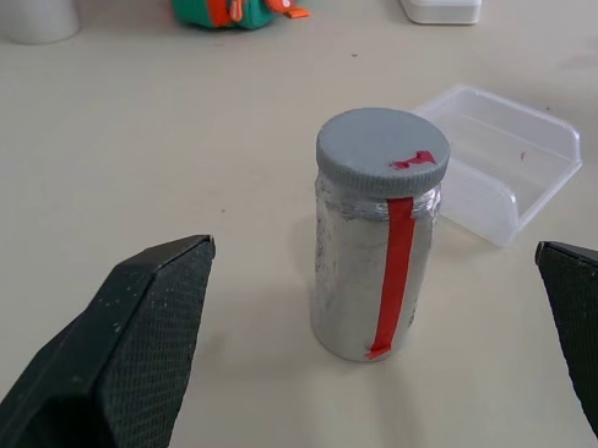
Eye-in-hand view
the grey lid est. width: 4.8 centimeters
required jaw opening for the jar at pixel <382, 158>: 4.5 centimeters
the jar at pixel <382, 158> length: 11.0 centimeters
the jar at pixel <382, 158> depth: 17.1 centimeters
